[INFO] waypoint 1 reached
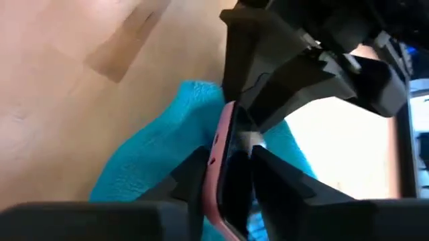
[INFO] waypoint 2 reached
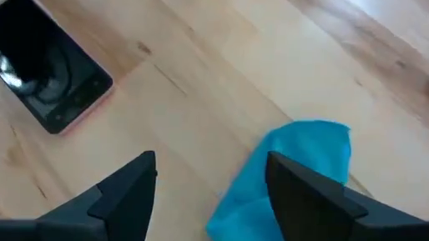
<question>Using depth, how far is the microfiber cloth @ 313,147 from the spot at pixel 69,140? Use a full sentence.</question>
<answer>The distance of the microfiber cloth @ 313,147 from the spot at pixel 69,140 is about 0.211 metres.</answer>
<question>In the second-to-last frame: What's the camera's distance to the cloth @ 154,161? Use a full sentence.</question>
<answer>Relative to the camera, the cloth @ 154,161 sits at a depth of 0.109 metres.</answer>
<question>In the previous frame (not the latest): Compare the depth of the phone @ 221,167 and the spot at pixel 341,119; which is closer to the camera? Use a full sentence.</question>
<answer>Comparing how far the phone @ 221,167 and the spot at pixel 341,119 are from the camera, the nearer is the phone @ 221,167.</answer>
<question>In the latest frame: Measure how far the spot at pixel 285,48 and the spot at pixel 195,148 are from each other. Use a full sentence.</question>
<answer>The spot at pixel 285,48 and the spot at pixel 195,148 are 0.131 metres apart.</answer>
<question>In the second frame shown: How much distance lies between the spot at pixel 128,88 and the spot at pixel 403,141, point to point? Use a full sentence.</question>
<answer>The distance from the spot at pixel 128,88 to the spot at pixel 403,141 is 0.250 metres.</answer>
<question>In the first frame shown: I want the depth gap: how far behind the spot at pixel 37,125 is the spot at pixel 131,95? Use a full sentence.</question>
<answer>From the viewpoint, the spot at pixel 131,95 is farther than the spot at pixel 37,125 by approximately 0.025 metres.</answer>
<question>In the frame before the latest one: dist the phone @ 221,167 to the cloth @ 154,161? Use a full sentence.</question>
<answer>Measured point to point, the phone @ 221,167 and the cloth @ 154,161 are 0.042 metres apart.</answer>
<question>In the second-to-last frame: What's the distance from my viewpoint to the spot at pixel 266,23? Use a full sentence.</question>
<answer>The range from the camera to the spot at pixel 266,23 is 0.113 metres.</answer>
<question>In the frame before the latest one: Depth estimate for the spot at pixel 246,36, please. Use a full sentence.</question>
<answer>In camera coordinates, the spot at pixel 246,36 has a depth of 0.122 metres.</answer>
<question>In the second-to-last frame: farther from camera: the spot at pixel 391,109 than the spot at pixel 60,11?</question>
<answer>Yes.</answer>
